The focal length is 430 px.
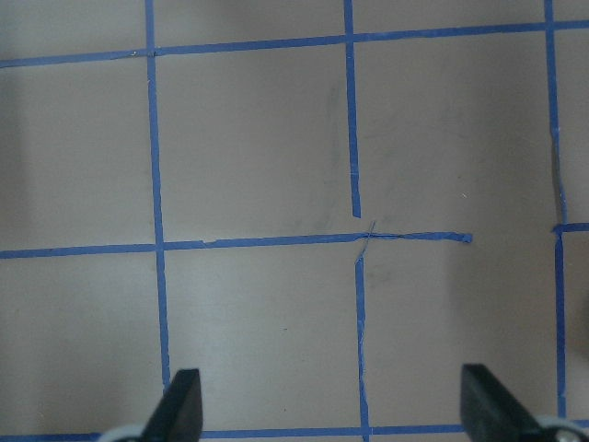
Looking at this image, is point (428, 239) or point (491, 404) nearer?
point (491, 404)

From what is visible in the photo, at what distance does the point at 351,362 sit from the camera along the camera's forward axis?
52.1 cm

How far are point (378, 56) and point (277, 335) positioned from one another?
1.179ft

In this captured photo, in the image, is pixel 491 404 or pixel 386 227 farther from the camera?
pixel 386 227

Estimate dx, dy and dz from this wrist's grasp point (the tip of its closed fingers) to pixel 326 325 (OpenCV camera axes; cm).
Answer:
(2.5, 6.8, 36.1)

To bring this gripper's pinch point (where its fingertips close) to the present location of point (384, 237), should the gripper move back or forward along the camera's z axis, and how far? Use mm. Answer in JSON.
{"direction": "forward", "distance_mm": 356}

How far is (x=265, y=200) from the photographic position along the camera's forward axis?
1.713 ft

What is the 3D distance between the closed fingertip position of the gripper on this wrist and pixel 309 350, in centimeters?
37.6

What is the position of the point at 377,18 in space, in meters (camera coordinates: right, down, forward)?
(0.098, -0.244, 0.512)

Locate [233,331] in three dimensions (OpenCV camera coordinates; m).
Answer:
(-0.077, 0.135, 0.527)

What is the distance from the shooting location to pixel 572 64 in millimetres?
502

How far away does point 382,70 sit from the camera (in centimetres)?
51.3

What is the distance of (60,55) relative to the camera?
53.0 centimetres

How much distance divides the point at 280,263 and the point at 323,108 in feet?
0.643

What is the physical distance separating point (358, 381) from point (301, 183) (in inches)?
9.89

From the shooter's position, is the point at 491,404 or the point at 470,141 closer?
the point at 491,404

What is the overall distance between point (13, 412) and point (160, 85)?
455 millimetres

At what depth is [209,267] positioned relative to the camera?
527 millimetres

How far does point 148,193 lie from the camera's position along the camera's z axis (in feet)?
1.734

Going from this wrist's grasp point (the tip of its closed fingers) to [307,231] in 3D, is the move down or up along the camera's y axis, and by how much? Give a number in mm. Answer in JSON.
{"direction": "up", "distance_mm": 47}

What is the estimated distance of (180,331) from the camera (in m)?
0.530

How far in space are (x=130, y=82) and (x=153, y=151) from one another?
9.0cm

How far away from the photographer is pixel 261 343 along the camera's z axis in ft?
1.724

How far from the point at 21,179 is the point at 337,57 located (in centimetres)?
42.1

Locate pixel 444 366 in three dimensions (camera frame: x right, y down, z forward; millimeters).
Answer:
(179, 174, 516)
